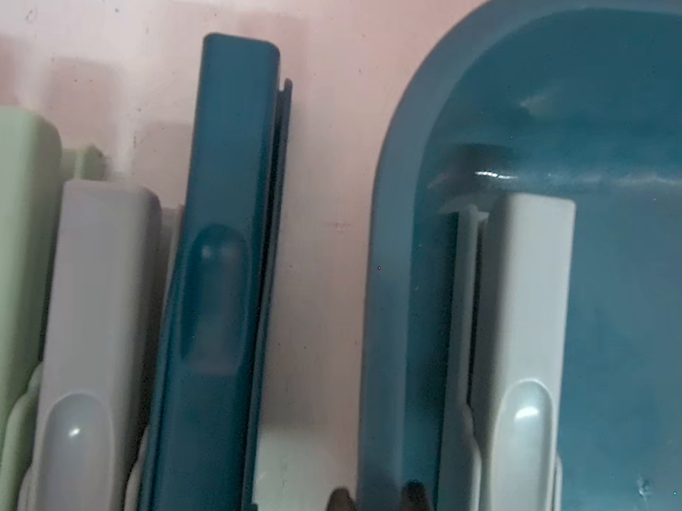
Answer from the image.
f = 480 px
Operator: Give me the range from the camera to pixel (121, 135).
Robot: 151 mm
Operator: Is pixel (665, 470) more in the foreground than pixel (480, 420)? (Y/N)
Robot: N
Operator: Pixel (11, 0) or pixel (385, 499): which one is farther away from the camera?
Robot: pixel (11, 0)
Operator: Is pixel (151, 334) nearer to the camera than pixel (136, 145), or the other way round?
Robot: pixel (151, 334)
